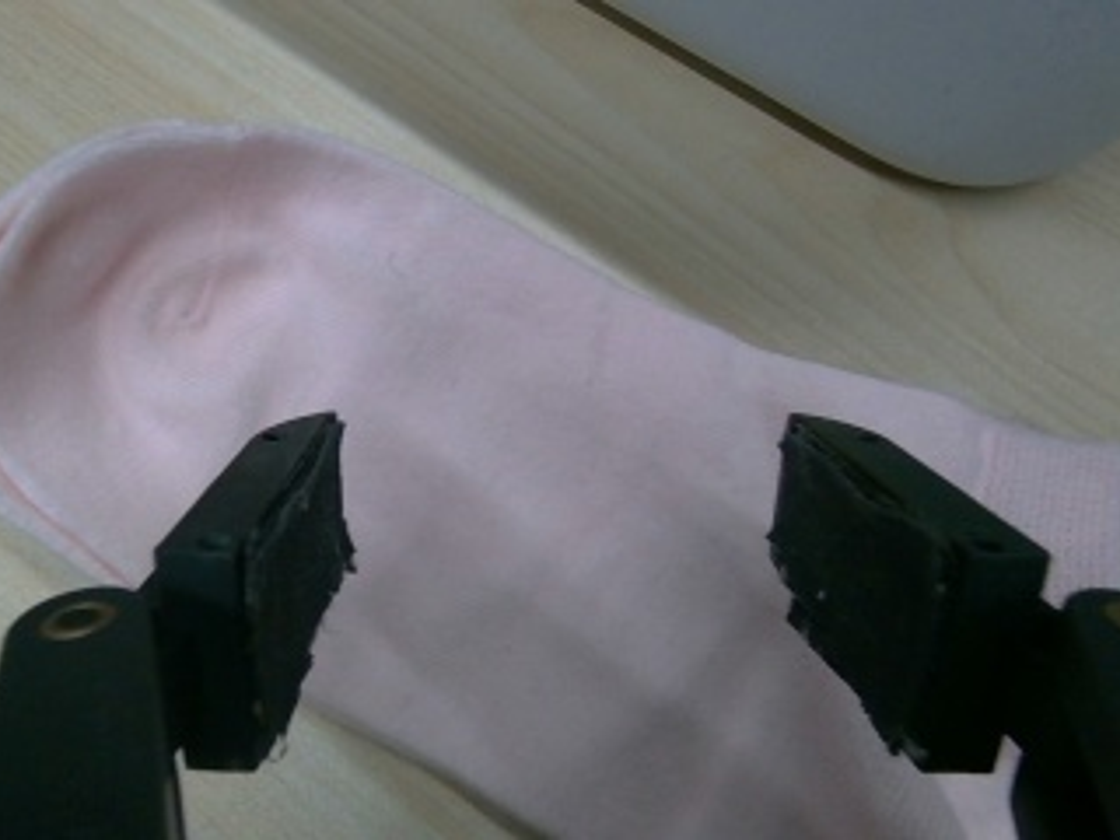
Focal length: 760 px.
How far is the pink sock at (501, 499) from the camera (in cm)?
12.7
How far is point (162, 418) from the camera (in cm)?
13.0
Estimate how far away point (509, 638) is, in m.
0.119
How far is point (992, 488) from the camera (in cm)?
12.5
